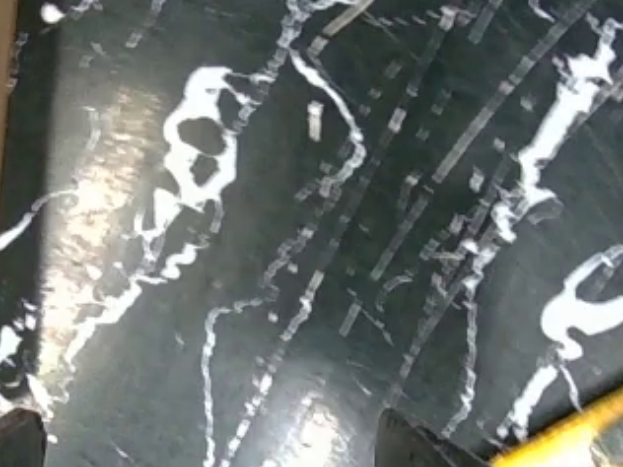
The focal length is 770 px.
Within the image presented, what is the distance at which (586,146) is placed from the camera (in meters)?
0.240

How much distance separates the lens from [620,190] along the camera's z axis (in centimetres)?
24.0

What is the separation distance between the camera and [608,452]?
9.17 inches

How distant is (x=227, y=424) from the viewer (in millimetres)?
253

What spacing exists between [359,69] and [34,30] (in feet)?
0.343

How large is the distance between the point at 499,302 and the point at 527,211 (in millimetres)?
28

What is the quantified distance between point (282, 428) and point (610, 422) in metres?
0.100

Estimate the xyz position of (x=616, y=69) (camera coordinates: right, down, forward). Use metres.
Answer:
(0.086, -0.046, 0.238)

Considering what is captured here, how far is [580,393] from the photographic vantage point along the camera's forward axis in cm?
24.4

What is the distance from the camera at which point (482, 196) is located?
24.3 centimetres

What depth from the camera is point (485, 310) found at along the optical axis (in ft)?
0.803

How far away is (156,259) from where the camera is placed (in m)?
0.251

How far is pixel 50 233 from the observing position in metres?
0.253

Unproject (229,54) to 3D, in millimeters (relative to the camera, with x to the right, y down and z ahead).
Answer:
(-26, -55, 245)

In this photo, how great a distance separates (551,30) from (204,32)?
0.102 metres

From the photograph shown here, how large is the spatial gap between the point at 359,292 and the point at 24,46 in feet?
0.440

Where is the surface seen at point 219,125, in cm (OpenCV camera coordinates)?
(-2.9, -3.4, 24.7)

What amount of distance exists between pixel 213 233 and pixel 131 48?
6.4 centimetres
